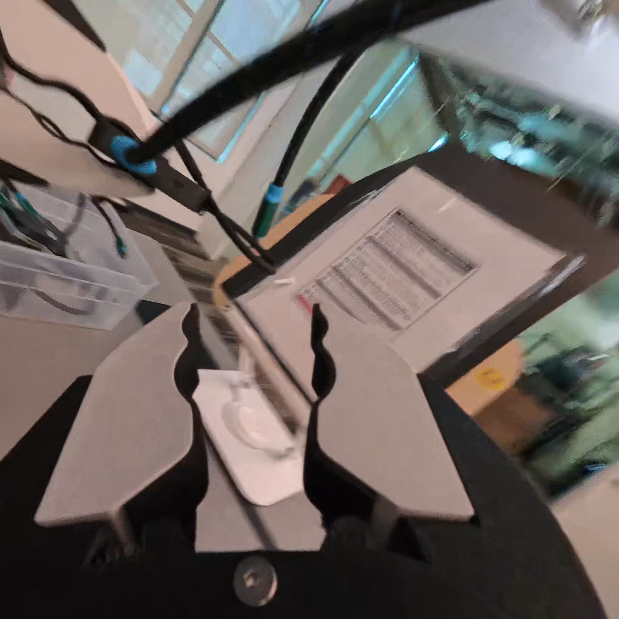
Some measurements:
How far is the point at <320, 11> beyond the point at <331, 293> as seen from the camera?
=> 2.688 meters
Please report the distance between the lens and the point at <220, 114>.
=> 0.088 meters
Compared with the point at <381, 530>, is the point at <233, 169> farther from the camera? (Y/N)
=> Y
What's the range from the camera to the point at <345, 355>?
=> 0.101 meters
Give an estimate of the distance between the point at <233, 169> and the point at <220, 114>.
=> 3.781 meters
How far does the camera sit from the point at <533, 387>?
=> 5.046 meters
